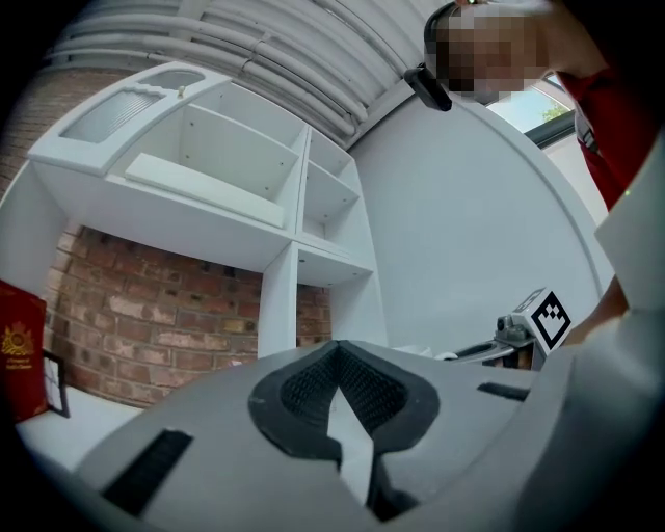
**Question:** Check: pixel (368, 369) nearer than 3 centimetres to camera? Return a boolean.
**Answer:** False

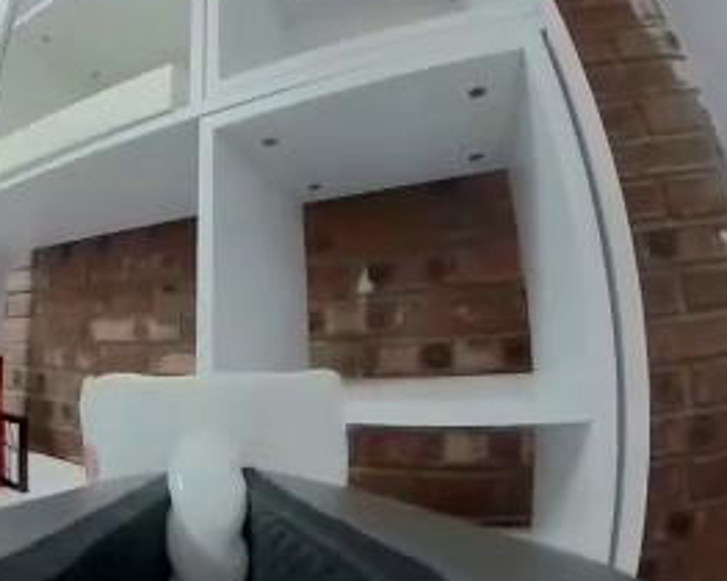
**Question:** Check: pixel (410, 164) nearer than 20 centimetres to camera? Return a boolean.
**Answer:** False

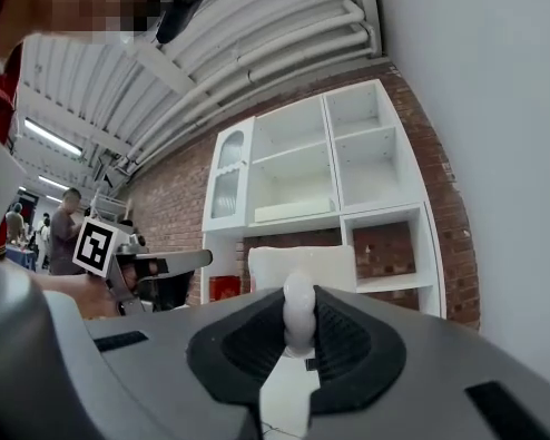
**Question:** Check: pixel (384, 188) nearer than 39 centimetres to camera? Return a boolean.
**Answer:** False

